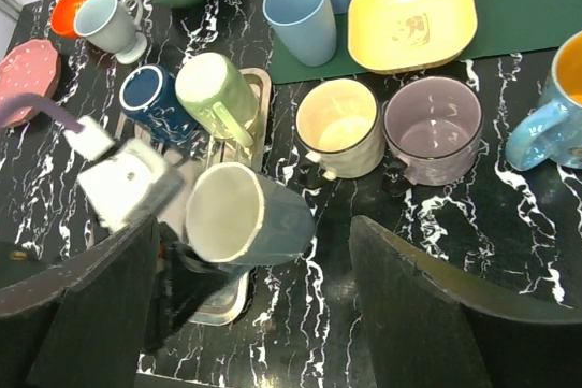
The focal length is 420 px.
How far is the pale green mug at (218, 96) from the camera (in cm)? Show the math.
Real size ≈ 11.8 cm
Opposite edges: (186, 63), (250, 128)
Size in pixels = √((250 − 186)² + (128 − 63)²) = 91 px
Depth = focal length × real size / size in pixels = 420 × 11.8 / 91 = 54.5 cm
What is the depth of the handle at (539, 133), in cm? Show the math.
Real size ≈ 6.7 cm
Opposite edges: (510, 163), (566, 107)
Size in pixels = √((566 − 510)² + (163 − 107)²) = 79 px
Depth = focal length × real size / size in pixels = 420 × 6.7 / 79 = 35.6 cm
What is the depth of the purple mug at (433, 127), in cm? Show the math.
Real size ≈ 11.0 cm
Opposite edges: (433, 76), (433, 185)
Size in pixels = 185 − 76 = 109 px
Depth = focal length × real size / size in pixels = 420 × 11.0 / 109 = 42.4 cm
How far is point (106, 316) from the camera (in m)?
0.098
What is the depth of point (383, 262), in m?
0.110
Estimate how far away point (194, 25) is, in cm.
70.2
